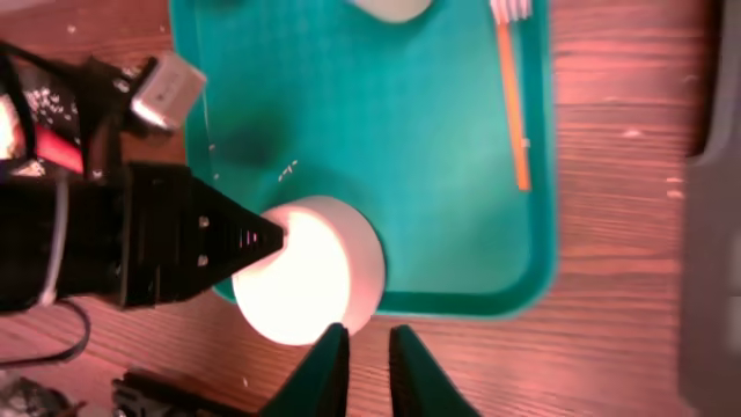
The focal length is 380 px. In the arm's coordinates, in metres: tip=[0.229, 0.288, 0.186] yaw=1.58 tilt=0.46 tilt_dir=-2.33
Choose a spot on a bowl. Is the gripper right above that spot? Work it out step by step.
Bowl: at (308, 284)
Where the gripper would land: (456, 226)
Offset right in the image ≈ -0.092 m
Offset up in the image ≈ -0.037 m
Image right, in the arm's axes = (cos(yaw), sin(yaw)) = (cos(1.58), sin(1.58)) = (-0.009, 1.000)
Image up, in the arm's axes = (-sin(yaw), cos(yaw)) = (-1.000, -0.009)
Move = offset right × image right + offset up × image up = -0.092 × (-0.009, 1.000) + (-0.037) × (-1.000, -0.009) = (0.038, -0.092) m
Goal = tip + move = (0.229, 0.288) + (0.038, -0.092) = (0.267, 0.196) m
Length of the move = √(0.038² + (-0.092)²) = 0.100 m
Lined up (within 0.02 m)? 0.100 ≥ 0.02, so no
